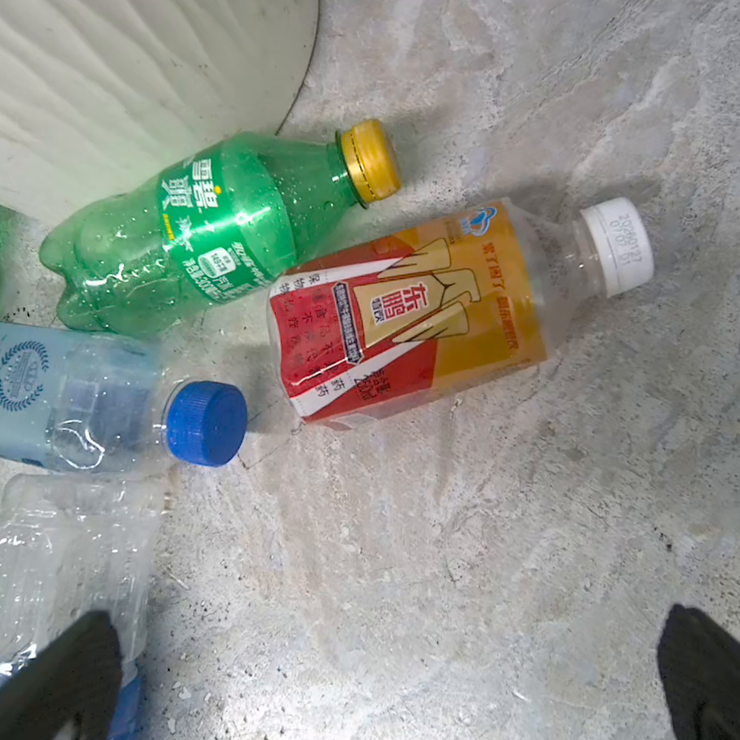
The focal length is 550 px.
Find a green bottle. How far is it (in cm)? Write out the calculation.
Position in the image: (162, 251)
Edge pixels: (59, 301), (390, 146)
Size in the image = sqrt((390 - 59)^2 + (301 - 146)^2) = 365 px
True size: about 15.5 cm
Distance = focal length * true size / size in the image = 550 * 15.5 / 365 = 23.4 cm
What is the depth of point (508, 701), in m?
0.198
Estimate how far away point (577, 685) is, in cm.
19.2
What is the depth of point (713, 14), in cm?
23.1
